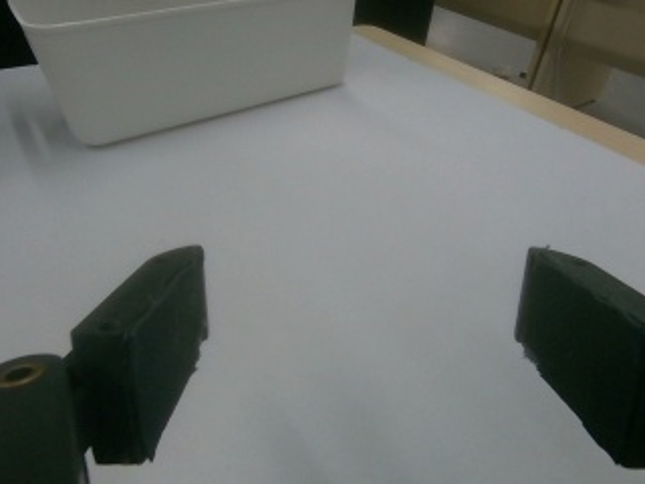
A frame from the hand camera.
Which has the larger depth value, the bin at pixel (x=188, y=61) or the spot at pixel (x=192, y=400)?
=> The bin at pixel (x=188, y=61) sits farther back.
